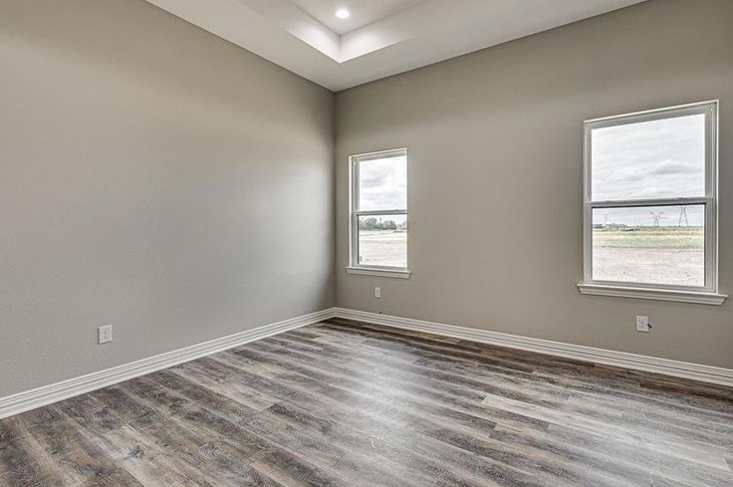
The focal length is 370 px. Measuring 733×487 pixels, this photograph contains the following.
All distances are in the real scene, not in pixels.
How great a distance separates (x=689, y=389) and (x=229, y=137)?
14.0ft

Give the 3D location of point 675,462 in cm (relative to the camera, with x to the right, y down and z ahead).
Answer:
(152, 107, 184)

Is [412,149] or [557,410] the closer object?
[557,410]

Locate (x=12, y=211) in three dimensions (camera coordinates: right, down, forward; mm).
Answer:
(-2228, -208, 2382)

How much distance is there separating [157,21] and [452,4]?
2.49 m

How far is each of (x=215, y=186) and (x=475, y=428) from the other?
2919 mm

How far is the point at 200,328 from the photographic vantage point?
3440 millimetres

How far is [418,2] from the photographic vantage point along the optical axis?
3.30m

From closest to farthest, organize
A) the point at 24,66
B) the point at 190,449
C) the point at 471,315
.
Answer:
the point at 190,449 < the point at 24,66 < the point at 471,315

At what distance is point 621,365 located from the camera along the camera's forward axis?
3025 millimetres

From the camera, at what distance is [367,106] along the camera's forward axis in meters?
4.52

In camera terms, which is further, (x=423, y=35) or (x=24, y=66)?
(x=423, y=35)

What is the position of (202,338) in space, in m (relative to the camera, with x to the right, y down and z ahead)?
(-1.49, 0.85, 3.46)

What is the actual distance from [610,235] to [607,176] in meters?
0.50

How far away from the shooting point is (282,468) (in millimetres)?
1847

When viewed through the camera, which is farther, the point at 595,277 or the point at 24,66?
the point at 595,277

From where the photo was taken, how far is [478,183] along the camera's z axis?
3.73 m

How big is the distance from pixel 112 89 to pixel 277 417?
2659mm

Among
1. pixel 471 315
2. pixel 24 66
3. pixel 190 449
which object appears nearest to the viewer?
pixel 190 449

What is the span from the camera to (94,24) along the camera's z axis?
2.68 meters

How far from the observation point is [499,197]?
360 centimetres

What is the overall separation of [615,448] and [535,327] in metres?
1.54

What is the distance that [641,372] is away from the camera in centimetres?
291
